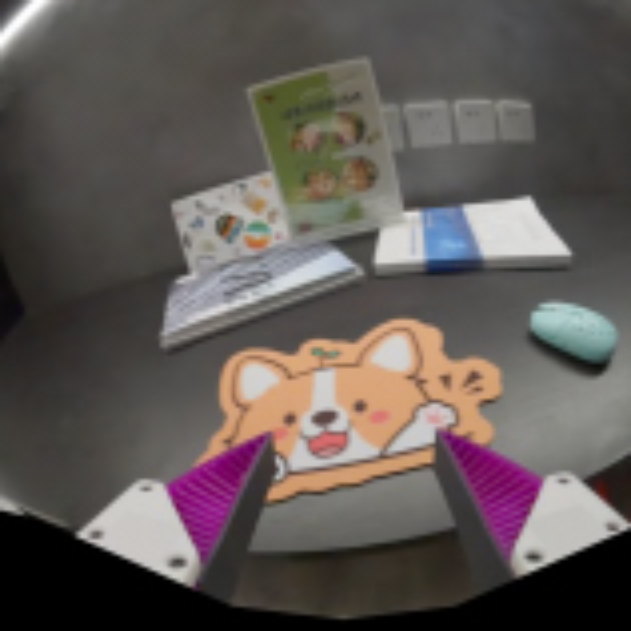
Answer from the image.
Question: Point to a white-and-blue book.
Answer: (481, 237)

Question: At which pixel can you see the small light-teal mouse, and how far away, in millimeters?
Answer: (573, 333), 268 mm

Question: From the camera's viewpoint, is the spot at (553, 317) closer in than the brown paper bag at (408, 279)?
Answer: can't see any brown paper bag

Question: If you measured straight from the spot at (325, 393) to the spot at (177, 237) with a ruler, what would you get?
Answer: roughly 548 mm

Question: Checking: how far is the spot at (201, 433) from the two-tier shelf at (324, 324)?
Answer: not in frame

Question: Find a booklet. Give the pixel, then the depth in millimeters.
Answer: (249, 281), 555 mm

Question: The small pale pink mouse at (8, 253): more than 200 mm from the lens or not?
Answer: not visible

